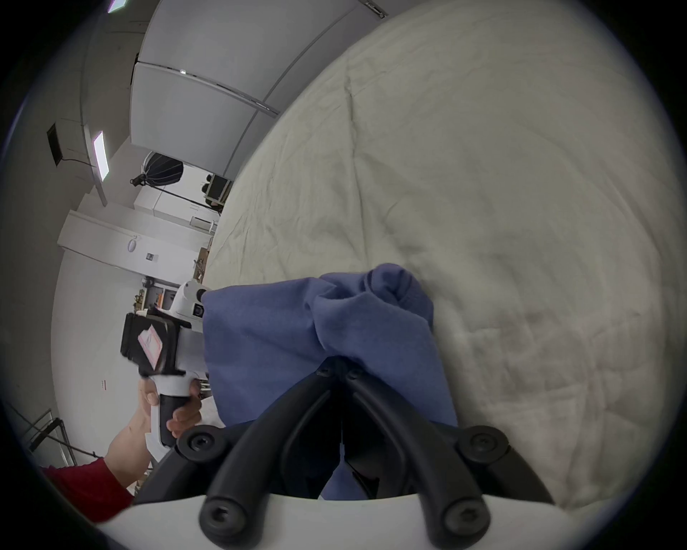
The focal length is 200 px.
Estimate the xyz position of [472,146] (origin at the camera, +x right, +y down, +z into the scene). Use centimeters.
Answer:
(7.3, -7.3, 8.4)

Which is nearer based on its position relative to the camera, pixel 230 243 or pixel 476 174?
pixel 476 174

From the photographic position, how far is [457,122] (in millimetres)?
92

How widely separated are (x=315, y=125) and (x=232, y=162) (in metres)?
1.855

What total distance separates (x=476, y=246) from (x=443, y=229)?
21mm

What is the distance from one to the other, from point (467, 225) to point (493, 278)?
0.095ft

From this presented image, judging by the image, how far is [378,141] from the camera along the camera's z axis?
0.147m

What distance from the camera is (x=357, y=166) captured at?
0.163 m

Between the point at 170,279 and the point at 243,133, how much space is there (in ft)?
15.724

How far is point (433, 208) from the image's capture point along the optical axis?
103mm

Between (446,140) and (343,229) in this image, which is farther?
(343,229)

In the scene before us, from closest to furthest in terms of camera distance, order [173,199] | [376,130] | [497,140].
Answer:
[497,140] → [376,130] → [173,199]

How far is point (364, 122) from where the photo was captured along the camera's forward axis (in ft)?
0.541

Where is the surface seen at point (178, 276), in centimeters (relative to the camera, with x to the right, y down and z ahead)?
(-434.0, 1.8, 421.3)

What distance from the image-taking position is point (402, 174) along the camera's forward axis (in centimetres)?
12.3

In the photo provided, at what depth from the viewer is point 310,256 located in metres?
0.181

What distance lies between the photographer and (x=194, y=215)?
15.130 ft

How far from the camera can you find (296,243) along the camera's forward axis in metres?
0.205

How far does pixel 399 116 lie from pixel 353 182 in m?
0.072

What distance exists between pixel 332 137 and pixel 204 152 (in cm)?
199.8

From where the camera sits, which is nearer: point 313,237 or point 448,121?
point 448,121

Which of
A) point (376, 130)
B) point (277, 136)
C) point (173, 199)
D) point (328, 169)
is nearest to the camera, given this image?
point (376, 130)

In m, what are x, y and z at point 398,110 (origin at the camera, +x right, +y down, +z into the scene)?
(0.047, -0.141, 0.133)
